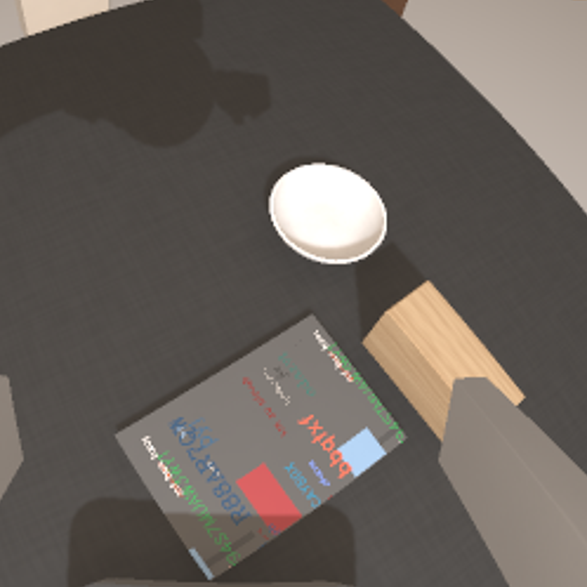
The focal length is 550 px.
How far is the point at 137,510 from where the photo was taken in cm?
36.5

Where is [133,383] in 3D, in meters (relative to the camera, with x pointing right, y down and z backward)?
(-0.124, 0.070, -0.408)

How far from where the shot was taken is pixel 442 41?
83.28 inches

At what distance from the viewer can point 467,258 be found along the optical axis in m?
0.519

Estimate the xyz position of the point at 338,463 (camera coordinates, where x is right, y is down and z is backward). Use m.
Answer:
(0.035, 0.128, -0.399)

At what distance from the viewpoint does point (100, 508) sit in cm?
36.0

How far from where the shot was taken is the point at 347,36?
2.137 feet

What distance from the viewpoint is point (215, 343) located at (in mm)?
435

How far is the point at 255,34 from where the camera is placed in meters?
0.623

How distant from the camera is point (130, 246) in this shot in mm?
461

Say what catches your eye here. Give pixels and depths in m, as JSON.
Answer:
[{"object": "block", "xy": [432, 354], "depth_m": 0.391}, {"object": "bowl", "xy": [328, 213], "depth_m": 0.508}, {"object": "book", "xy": [260, 444], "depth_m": 0.396}]
